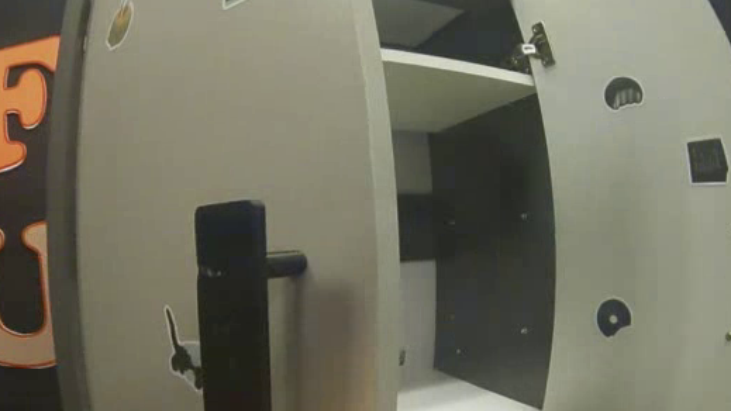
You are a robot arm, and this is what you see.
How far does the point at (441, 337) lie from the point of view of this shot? 0.246 m
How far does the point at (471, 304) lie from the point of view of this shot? 0.227 m
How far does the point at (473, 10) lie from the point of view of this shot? 0.206 m
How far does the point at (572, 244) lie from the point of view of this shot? 0.165 m
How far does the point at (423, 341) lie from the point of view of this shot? 0.246 m
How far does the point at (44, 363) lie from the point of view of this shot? 0.208 m
